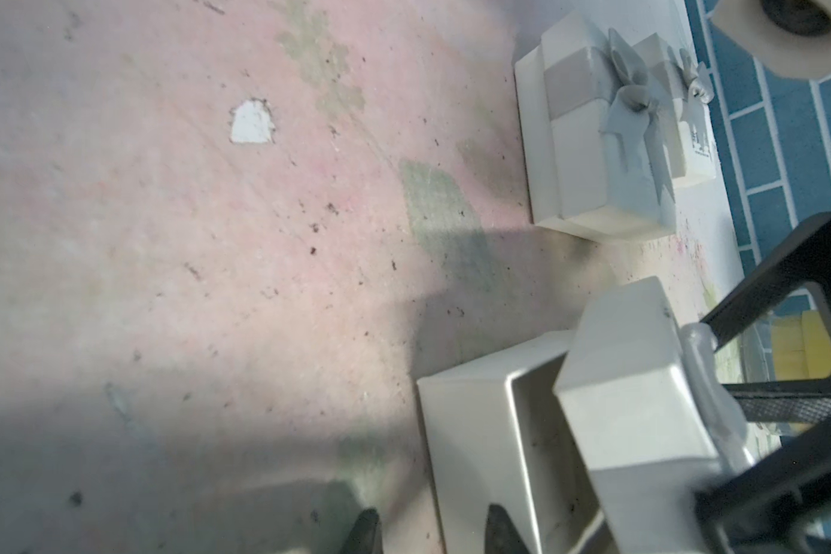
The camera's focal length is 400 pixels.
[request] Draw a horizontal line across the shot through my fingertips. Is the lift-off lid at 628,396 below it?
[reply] No.
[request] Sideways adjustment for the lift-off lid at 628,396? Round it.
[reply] 4 centimeters to the right to line up with the lift-off lid at 628,396.
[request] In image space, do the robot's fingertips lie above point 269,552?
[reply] Yes.
